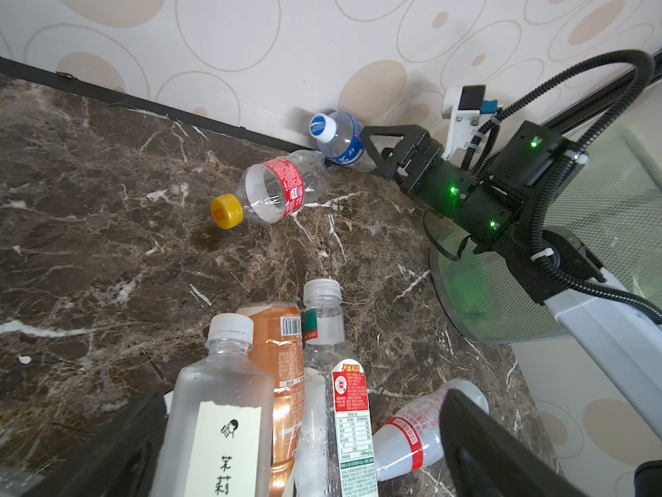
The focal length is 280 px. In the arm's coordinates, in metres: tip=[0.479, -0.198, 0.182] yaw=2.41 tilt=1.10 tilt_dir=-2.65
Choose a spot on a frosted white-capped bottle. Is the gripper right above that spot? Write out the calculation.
Frosted white-capped bottle: pixel (214, 458)
Going straight down, the gripper lands at: (222, 414)
Offset right in the image ~ -0.001 m
Offset up in the image ~ -0.017 m
Image right, in the arm's axes = (cos(yaw), sin(yaw)) = (cos(2.41), sin(2.41)) = (-0.744, 0.668)
Image up, in the arm's axes = (-sin(yaw), cos(yaw)) = (-0.668, -0.744)
Move = offset right * image right + offset up * image up = -0.001 * (-0.744, 0.668) + (-0.017) * (-0.668, -0.744) = (0.012, 0.012) m
Goal = tip + move = (0.479, -0.198) + (0.012, 0.012) = (0.491, -0.186) m
Distance to move = sqrt(0.012**2 + 0.012**2) = 0.017 m
Lined up (within 0.02 m)? 0.017 < 0.02, so yes
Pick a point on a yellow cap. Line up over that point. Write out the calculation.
Yellow cap: pixel (226, 206)
Going straight down, the gripper lands at: (222, 414)
Offset right in the image ~ -0.001 m
Offset up in the image ~ 0.159 m
Image right, in the arm's axes = (cos(yaw), sin(yaw)) = (cos(2.41), sin(2.41)) = (-0.744, 0.668)
Image up, in the arm's axes = (-sin(yaw), cos(yaw)) = (-0.668, -0.744)
Move = offset right * image right + offset up * image up = -0.001 * (-0.744, 0.668) + 0.159 * (-0.668, -0.744) = (-0.105, -0.119) m
Goal = tip + move = (0.479, -0.198) + (-0.105, -0.119) = (0.374, -0.317) m
Distance to move = sqrt((-0.105)**2 + (-0.119)**2) = 0.159 m
Lined up already (within 0.02 m)? 0.159 >= 0.02, so no
